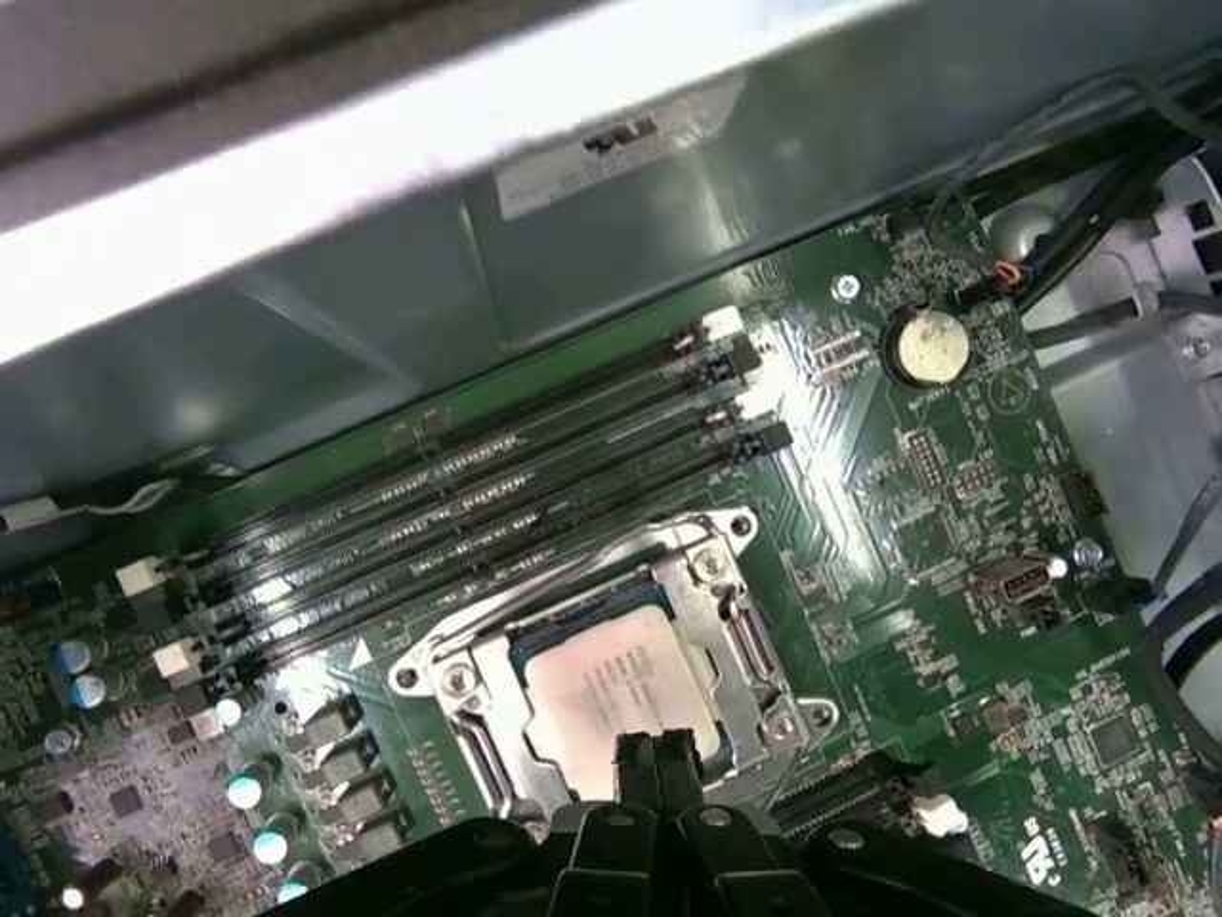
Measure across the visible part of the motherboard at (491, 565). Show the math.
True size ≈ 28.2 cm
Edges: (48, 565), (1117, 565)
Size in pixels = 1117 - 48 = 1069 px
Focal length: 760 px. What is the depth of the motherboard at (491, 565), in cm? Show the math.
Distance from the camera = focal length · true size / size in pixels = 760 · 28.2 / 1069 = 20.0 cm
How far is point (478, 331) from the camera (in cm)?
15.2
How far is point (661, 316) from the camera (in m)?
0.197
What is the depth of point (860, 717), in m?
0.204
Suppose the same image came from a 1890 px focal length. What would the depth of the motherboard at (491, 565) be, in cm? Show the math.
Distance from the camera = focal length · true size / size in pixels = 1890 · 28.2 / 1069 = 49.9 cm
